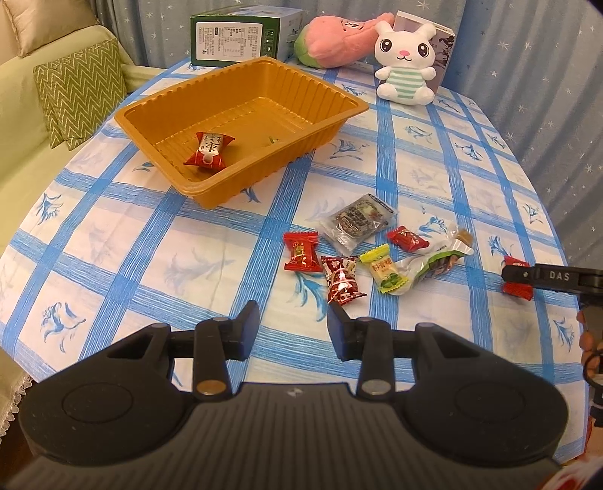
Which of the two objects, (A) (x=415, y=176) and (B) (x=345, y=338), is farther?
(A) (x=415, y=176)

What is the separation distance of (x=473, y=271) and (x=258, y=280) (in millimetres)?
242

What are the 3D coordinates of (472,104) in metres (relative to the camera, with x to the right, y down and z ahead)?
(0.511, -0.384, 0.622)

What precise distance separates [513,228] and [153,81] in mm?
717

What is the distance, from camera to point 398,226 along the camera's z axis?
12.05 inches

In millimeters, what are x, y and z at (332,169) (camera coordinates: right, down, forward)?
(49, -89, 351)

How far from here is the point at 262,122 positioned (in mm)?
393

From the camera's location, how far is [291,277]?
0.254m

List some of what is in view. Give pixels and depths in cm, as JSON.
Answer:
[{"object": "pink plush", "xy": [339, 38], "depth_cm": 49.0}, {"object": "small red candy", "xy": [407, 238], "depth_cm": 27.4}, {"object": "yellow-green candy", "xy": [386, 273], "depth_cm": 25.1}, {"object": "green-edged pouch", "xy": [437, 264], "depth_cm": 24.8}, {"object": "white rabbit plush", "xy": [405, 60], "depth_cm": 43.1}, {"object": "dark red candy", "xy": [343, 278], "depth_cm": 24.3}]

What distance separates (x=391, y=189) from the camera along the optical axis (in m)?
0.343

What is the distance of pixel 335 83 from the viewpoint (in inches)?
20.46

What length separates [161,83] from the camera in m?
0.462

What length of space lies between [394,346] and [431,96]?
0.523m

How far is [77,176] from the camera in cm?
29.7

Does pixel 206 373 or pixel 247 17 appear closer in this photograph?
pixel 206 373

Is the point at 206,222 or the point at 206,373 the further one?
the point at 206,222

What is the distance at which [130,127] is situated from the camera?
267 millimetres

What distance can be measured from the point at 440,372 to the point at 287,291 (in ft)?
0.628
